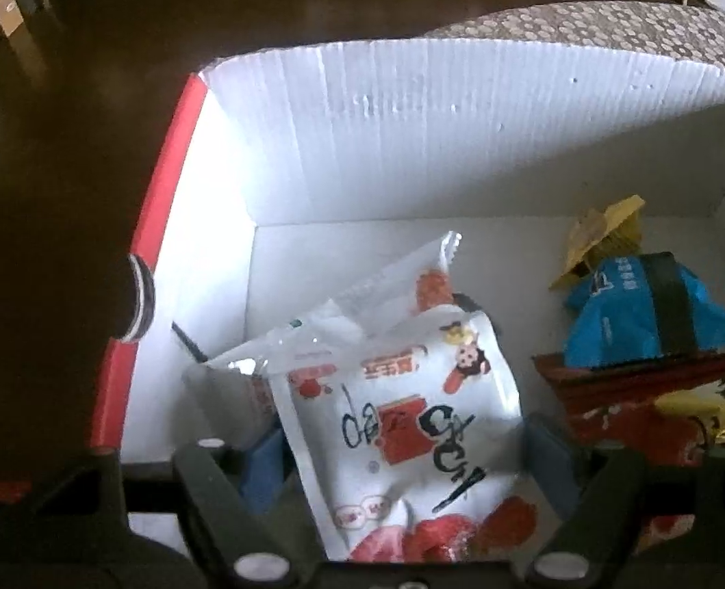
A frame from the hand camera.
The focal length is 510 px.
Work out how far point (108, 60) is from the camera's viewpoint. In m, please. 1.311 meters
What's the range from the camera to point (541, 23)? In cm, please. 37.4 centimeters
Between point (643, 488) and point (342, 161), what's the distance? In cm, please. 19.9 centimeters
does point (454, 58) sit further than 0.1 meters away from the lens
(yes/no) yes
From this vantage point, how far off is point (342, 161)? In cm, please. 24.0 centimeters
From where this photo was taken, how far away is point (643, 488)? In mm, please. 78 millimeters
